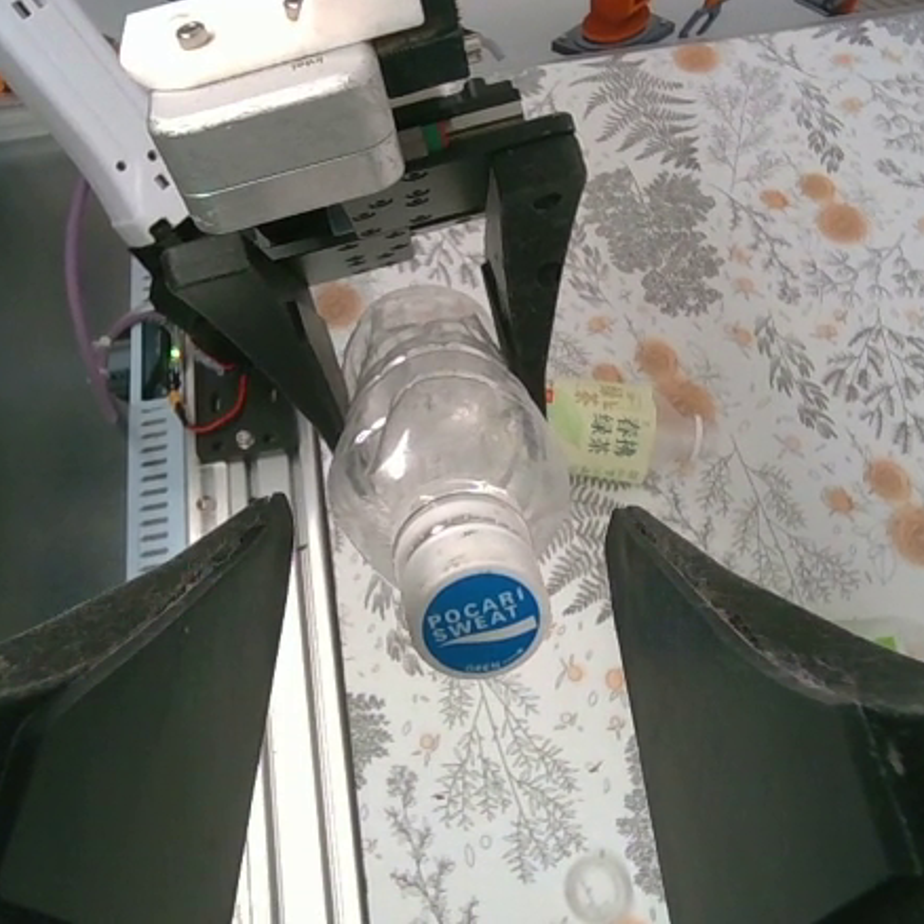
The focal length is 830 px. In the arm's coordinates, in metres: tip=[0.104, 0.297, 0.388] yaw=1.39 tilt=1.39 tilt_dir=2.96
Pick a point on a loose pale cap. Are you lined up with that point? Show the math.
Loose pale cap: at (598, 887)
Spot straight below the gripper: (451, 558)
Offset right in the picture ≈ 0.070 m
Offset up in the picture ≈ -0.059 m
Picture right, in the arm's axes = (cos(yaw), sin(yaw)) = (cos(1.39), sin(1.39)) = (0.180, 0.984)
Picture up, in the arm's axes = (-sin(yaw), cos(yaw)) = (-0.984, 0.180)
Move = offset right × picture right + offset up × picture up = 0.070 × (0.180, 0.984) + (-0.059) × (-0.984, 0.180) = (0.071, 0.058) m
Target = tip + move = (0.104, 0.297) + (0.071, 0.058) = (0.175, 0.355) m
Length of the move = √(0.071² + 0.058²) = 0.092 m
Lined up (within 0.02 m)? 0.092 ≥ 0.02, so no
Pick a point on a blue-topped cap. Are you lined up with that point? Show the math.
Blue-topped cap: at (479, 621)
Spot straight below the gripper: (451, 558)
Offset right in the picture ≈ 0.005 m
Offset up in the picture ≈ -0.011 m
Picture right, in the arm's axes = (cos(yaw), sin(yaw)) = (cos(1.39), sin(1.39)) = (0.180, 0.984)
Picture up, in the arm's axes = (-sin(yaw), cos(yaw)) = (-0.984, 0.180)
Move = offset right × picture right + offset up × picture up = 0.005 × (0.180, 0.984) + (-0.011) × (-0.984, 0.180) = (0.012, 0.003) m
Target = tip + move = (0.104, 0.297) + (0.012, 0.003) = (0.116, 0.300) m
Length of the move = √(0.012² + 0.003²) = 0.012 m
Lined up (within 0.02 m)? 0.012 < 0.02, so yes
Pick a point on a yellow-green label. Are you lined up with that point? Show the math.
Yellow-green label: at (612, 429)
Spot straight below the gripper: (451, 558)
Offset right in the picture ≈ 0.090 m
Offset up in the picture ≈ 0.191 m
Picture right, in the arm's axes = (cos(yaw), sin(yaw)) = (cos(1.39), sin(1.39)) = (0.180, 0.984)
Picture up, in the arm's axes = (-sin(yaw), cos(yaw)) = (-0.984, 0.180)
Move = offset right × picture right + offset up × picture up = 0.090 × (0.180, 0.984) + 0.191 × (-0.984, 0.180) = (-0.172, 0.123) m
Target = tip + move = (0.104, 0.297) + (-0.172, 0.123) = (-0.068, 0.420) m
Length of the move = √((-0.172)² + 0.123²) = 0.211 m
Lined up (within 0.02 m)? 0.211 ≥ 0.02, so no
